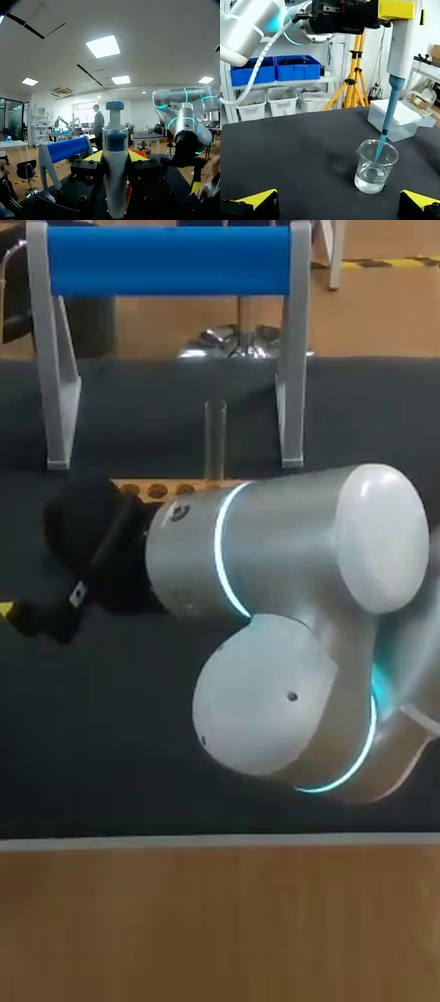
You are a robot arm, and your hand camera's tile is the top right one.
Question: The point at (x=434, y=8) vs the point at (x=326, y=71), which is nearer the lens?
Answer: the point at (x=326, y=71)

Question: Camera distance of the point at (x=305, y=66)? No need to be exact. Don't use digits.
Answer: one hundred fifty-one centimetres

Question: Which sits further from the lens, the point at (x=314, y=79) or the point at (x=319, y=16)?
Answer: the point at (x=314, y=79)

Question: Judging by depth only, is the point at (x=296, y=60) nearer to the viewer than the point at (x=438, y=4)?
Answer: yes

Question: Report the point-to-point distance between the point at (x=296, y=60) and the point at (x=319, y=16). No need to be exact. Don't use digits.
Answer: one hundred eighty-three centimetres

